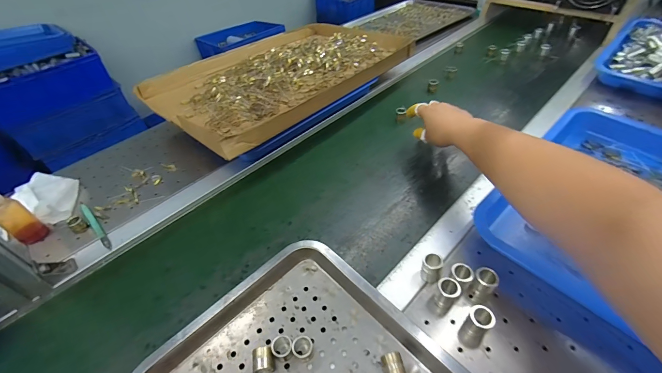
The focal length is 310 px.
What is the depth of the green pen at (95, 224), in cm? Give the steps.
Edge pixels: (81, 203), (110, 249)
True span across the view ≈ 8.4 cm
Span in the image = √((110 − 81)² + (249 − 203)²) = 54 px
Depth = focal length × true span ÷ span in the image = 310 × 8.4 ÷ 54 = 48.2 cm
